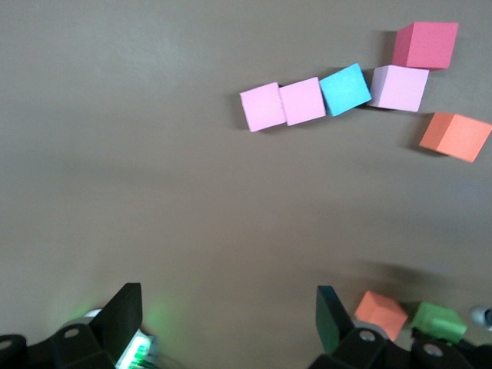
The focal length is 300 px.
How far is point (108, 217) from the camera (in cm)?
61.6
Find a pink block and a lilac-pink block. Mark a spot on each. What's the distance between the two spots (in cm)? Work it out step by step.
Pink block: pixel (262, 103), depth ≈ 46.6 cm
Lilac-pink block: pixel (397, 86), depth ≈ 44.1 cm
Difference in the image plane ≈ 20.1 cm
Depth difference = 46.6 - 44.1 = 2.5 cm
Total distance = √(difference in the image plane² + depth difference²) = √(20.1² + 2.5²) = 20.3 cm
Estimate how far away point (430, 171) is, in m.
0.535
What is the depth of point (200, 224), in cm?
60.3
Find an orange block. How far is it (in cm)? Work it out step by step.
Location: (453, 134)
Opposite edges: (449, 155), (462, 115)
Apparent size = √((462 - 449)² + (155 - 115)²) = 42 px
Real size ≈ 6.3 cm
Depth = focal length · real size / apparent size = 300 · 6.3 / 42 = 45.0 cm
